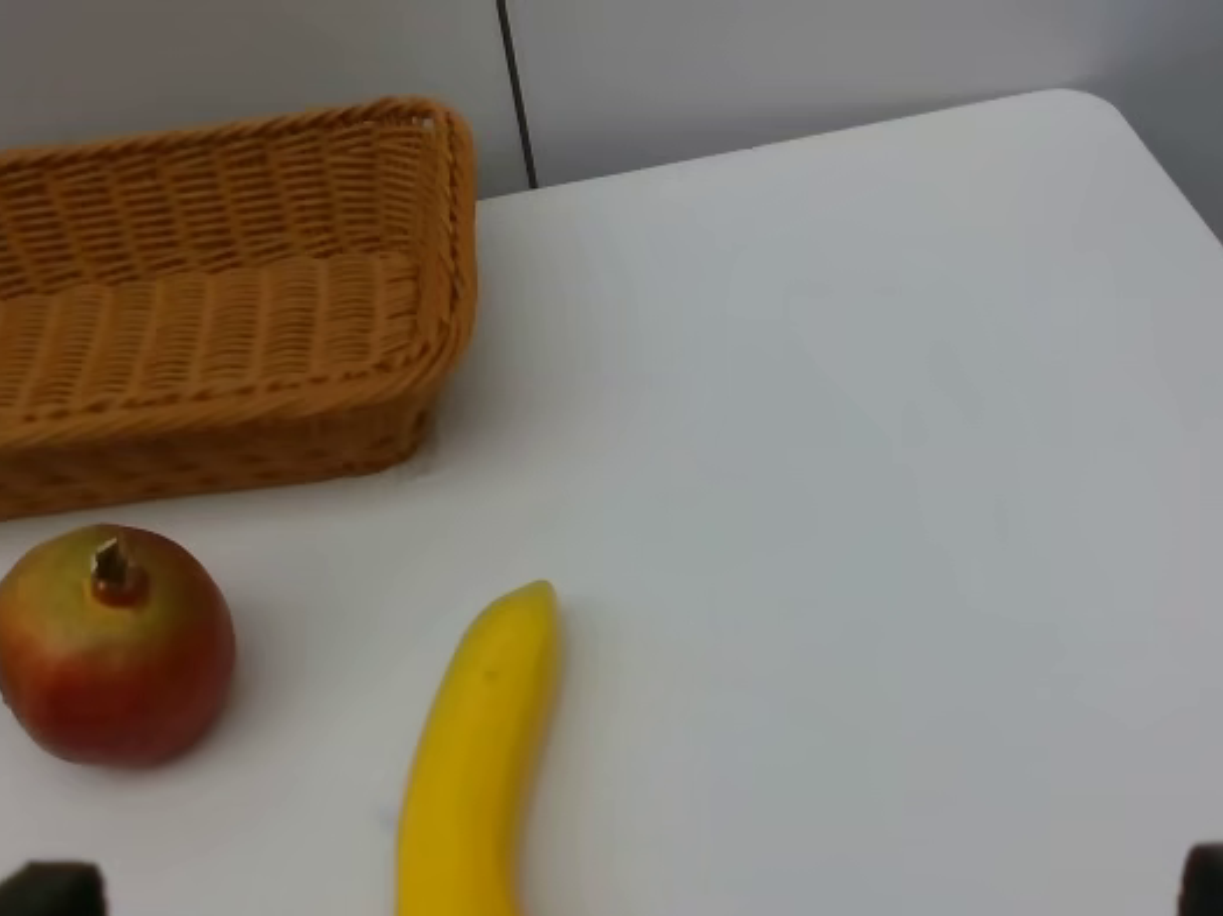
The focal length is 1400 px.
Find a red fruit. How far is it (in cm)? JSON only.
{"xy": [110, 651], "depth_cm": 41.2}
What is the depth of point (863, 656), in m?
0.455
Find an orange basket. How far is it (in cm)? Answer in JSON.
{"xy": [164, 430], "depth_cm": 47.9}
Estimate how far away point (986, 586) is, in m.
0.468
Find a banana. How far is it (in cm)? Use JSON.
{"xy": [476, 865], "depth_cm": 39.3}
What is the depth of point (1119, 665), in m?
0.440
